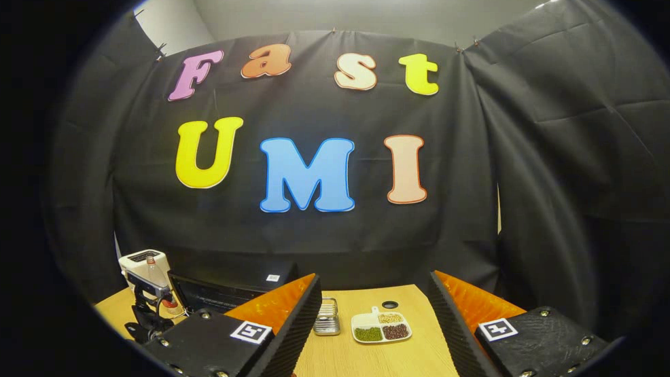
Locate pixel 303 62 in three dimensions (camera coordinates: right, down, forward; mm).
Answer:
(-163, -613, 804)

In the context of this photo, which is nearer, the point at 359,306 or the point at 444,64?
the point at 359,306

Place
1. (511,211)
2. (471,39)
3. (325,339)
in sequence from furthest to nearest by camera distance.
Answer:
(471,39) > (511,211) > (325,339)

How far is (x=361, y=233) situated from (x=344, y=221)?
0.079m

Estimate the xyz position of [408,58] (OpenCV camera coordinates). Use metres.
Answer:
(0.310, -0.686, 0.800)

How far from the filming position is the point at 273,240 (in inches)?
30.02

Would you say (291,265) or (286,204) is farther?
(286,204)

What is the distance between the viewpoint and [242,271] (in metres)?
0.533

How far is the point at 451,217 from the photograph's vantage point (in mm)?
743

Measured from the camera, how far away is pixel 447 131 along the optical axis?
775 mm

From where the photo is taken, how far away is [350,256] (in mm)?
755

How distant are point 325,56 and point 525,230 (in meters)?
1.125

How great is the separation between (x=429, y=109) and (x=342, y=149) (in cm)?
41.4

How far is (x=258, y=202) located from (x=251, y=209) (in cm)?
4.0

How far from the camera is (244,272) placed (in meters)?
0.526

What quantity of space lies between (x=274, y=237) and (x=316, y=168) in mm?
321

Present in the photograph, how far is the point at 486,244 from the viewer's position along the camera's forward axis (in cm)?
68.4

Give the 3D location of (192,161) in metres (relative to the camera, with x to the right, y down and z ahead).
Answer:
(-0.601, -0.121, 0.767)

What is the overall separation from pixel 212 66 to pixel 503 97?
1.319 metres

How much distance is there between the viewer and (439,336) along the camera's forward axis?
38.0 centimetres

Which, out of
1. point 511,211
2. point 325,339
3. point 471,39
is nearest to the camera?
point 325,339

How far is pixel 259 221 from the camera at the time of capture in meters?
0.768

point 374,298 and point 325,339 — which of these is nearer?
point 325,339
